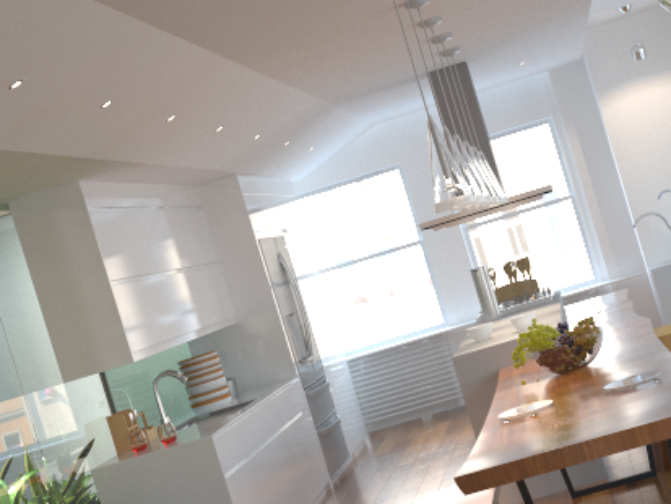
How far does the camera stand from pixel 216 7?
18.1ft

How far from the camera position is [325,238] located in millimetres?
12640

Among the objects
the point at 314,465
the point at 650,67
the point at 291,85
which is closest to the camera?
the point at 291,85

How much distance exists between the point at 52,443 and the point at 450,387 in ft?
18.4

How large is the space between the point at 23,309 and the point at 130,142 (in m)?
1.07

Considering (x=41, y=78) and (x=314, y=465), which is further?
(x=314, y=465)

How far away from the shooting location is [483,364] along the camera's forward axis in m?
7.46

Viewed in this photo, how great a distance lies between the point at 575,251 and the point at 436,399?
175 cm

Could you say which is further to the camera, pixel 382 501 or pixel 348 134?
pixel 348 134

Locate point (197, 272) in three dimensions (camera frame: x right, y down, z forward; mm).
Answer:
(-880, 132, 9285)

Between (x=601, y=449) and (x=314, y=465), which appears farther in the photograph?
(x=314, y=465)

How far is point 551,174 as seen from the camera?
12327 mm

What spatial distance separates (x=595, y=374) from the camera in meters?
6.03

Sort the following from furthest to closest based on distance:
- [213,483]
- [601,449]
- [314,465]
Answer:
[314,465]
[213,483]
[601,449]

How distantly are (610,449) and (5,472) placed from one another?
125 inches

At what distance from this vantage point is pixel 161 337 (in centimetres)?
811

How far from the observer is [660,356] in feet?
19.6

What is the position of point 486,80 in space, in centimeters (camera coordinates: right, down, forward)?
(120, -135, 1137)

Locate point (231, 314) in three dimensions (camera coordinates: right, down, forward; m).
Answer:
(-0.70, 0.43, 9.82)

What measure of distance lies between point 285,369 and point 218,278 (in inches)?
31.0

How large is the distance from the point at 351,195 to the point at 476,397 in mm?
5302

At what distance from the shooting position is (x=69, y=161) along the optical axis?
21.9ft

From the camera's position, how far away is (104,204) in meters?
7.83
